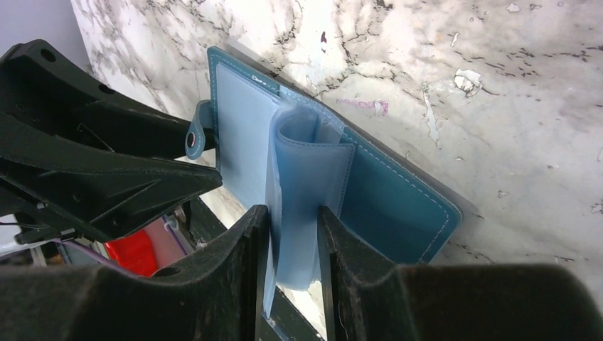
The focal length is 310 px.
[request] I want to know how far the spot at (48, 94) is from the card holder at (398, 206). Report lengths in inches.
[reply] 8.1 inches or so.
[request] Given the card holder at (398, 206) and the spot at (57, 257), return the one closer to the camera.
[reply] That would be the card holder at (398, 206).
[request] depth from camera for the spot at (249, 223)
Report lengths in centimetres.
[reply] The spot at (249, 223) sits about 11.6 centimetres away.
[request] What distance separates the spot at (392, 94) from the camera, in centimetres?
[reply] The camera is 11.5 centimetres from the spot at (392, 94).
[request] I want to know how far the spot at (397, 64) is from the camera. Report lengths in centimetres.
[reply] 10.9 centimetres or so.
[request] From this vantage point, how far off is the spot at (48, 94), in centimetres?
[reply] I'd say 17.9 centimetres.
